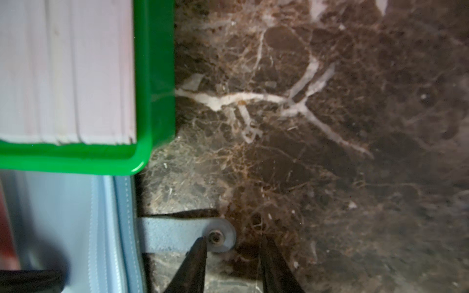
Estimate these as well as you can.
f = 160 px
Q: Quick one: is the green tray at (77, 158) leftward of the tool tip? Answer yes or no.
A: Yes
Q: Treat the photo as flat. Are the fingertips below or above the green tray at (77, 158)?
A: Below
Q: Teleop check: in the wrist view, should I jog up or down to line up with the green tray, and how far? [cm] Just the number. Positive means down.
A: -5.8
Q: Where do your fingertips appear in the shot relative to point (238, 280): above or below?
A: Above
